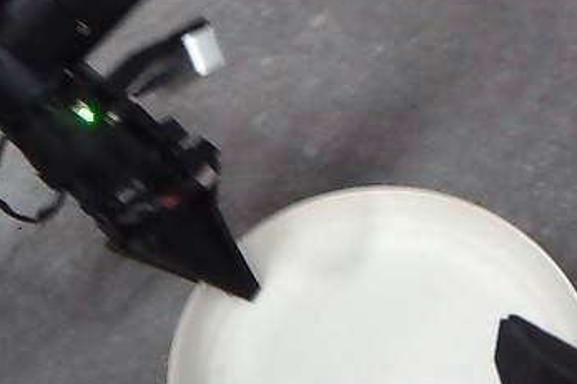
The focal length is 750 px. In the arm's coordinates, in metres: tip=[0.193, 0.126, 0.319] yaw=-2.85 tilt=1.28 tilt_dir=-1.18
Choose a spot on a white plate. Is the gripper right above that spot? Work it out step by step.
White plate: pixel (383, 383)
Where the gripper would land: below the image
Offset right in the image ≈ 0.010 m
Offset up in the image ≈ 0.167 m
Image right, in the arm's axes = (cos(yaw), sin(yaw)) = (cos(-2.85), sin(-2.85)) = (-0.958, -0.287)
Image up, in the arm's axes = (-sin(yaw), cos(yaw)) = (0.287, -0.958)
Move = offset right · image right + offset up · image up = 0.010 · (-0.958, -0.287) + 0.167 · (0.287, -0.958) = (0.038, -0.163) m
Target = tip + move = (0.193, 0.126) + (0.038, -0.163) = (0.231, -0.037) m
Distance to move = √(0.038² + (-0.163)²) = 0.167 m
Lined up (within 0.02 m)? 0.167 ≥ 0.02, so no
